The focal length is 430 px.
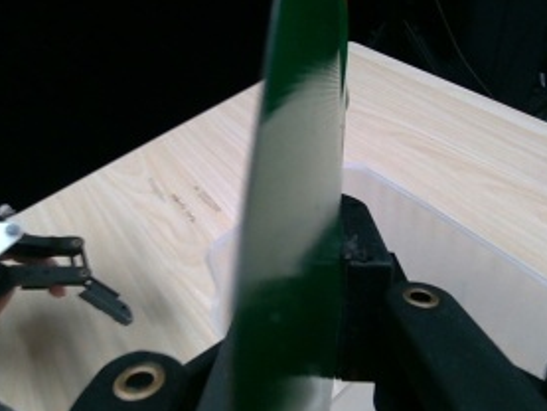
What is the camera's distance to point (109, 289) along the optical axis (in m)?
0.305

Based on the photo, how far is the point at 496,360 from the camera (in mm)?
55

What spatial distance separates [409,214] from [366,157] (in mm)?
166

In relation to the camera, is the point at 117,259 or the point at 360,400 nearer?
the point at 360,400

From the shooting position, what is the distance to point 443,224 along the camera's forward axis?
10.34 inches

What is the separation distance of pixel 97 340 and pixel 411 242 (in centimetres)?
25.9

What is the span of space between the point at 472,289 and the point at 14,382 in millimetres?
347

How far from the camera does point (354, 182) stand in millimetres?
310

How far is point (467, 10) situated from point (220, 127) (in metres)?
1.049

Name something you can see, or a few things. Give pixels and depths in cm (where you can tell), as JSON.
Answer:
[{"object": "bag", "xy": [297, 184]}, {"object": "bin", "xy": [492, 283], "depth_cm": 25.2}]

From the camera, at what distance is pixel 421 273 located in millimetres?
309

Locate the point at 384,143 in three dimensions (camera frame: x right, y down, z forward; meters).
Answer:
(0.116, -0.066, 0.448)

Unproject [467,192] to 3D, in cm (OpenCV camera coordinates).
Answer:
(17.5, -1.2, 38.4)

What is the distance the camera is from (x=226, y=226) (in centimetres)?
40.9

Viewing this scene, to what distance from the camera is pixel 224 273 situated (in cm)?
29.2

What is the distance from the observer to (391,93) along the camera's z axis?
50.2 centimetres

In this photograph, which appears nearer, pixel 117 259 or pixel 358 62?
pixel 117 259
